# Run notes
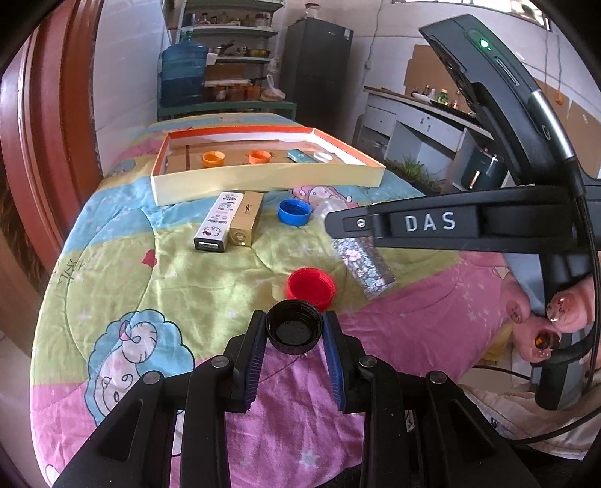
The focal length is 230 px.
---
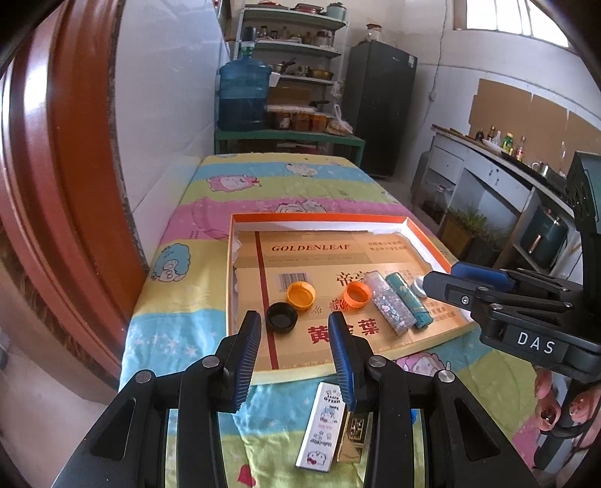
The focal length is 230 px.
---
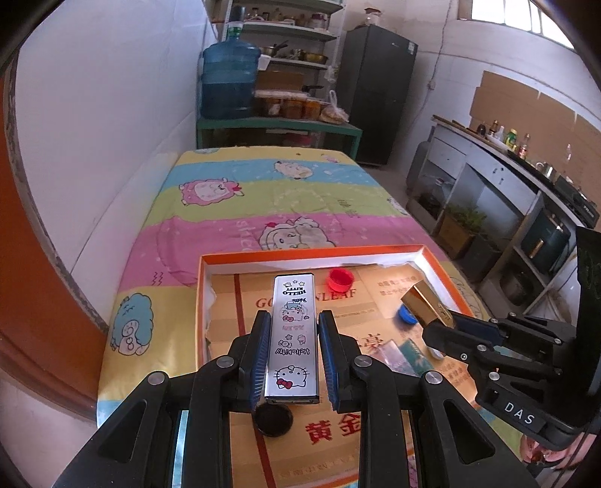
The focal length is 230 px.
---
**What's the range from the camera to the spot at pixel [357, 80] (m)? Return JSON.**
{"estimate_m": 1.537}

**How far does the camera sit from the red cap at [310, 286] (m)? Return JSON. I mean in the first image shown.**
{"estimate_m": 0.150}

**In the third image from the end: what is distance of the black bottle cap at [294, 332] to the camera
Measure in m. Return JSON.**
{"estimate_m": 0.120}

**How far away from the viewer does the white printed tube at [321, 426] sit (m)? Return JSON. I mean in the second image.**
{"estimate_m": 0.142}

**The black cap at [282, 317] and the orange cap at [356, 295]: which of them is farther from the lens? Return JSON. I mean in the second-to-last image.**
{"estimate": "orange cap"}

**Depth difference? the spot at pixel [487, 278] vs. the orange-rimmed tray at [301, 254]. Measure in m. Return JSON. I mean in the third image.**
{"estimate_m": 0.713}

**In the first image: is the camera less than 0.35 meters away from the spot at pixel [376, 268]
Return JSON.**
{"estimate": true}

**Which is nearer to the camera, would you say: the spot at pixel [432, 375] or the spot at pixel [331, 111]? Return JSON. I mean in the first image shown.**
{"estimate": "spot at pixel [432, 375]"}

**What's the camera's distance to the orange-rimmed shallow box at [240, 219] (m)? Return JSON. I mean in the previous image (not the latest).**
{"estimate_m": 0.322}

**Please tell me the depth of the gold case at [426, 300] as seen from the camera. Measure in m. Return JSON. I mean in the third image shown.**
{"estimate_m": 0.148}

